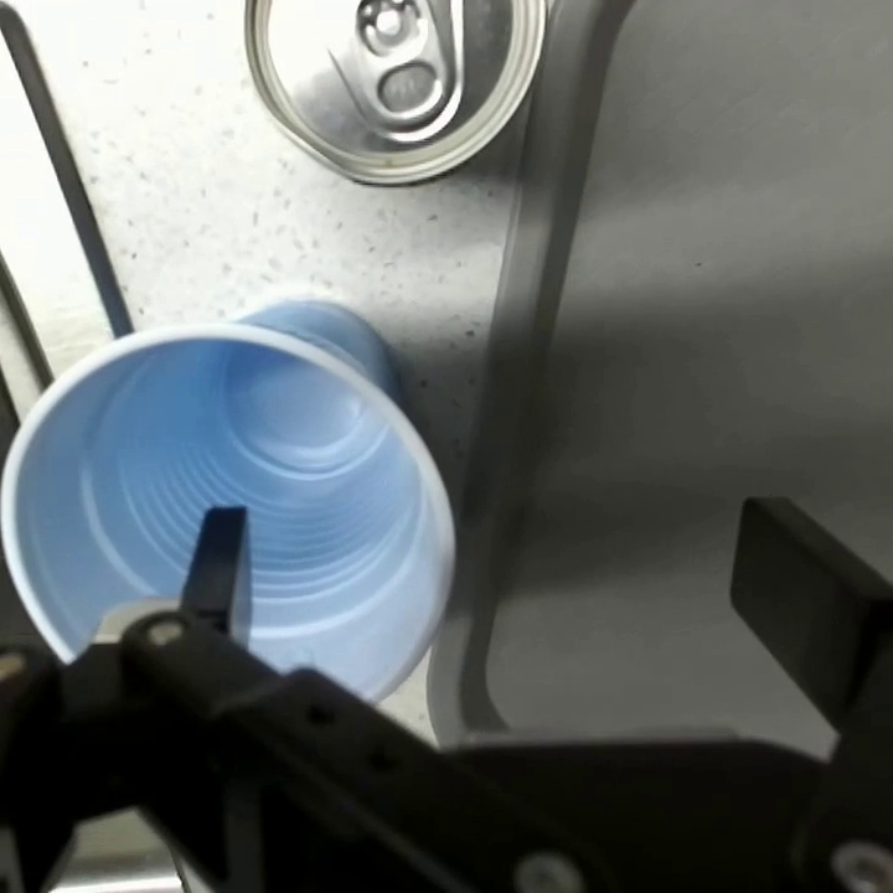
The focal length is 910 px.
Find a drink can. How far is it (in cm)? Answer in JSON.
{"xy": [328, 112], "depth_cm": 16.6}
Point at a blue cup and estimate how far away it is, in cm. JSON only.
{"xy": [315, 521], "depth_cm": 27.1}
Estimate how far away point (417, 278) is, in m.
0.278
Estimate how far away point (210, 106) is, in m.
0.268
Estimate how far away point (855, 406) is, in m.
0.274
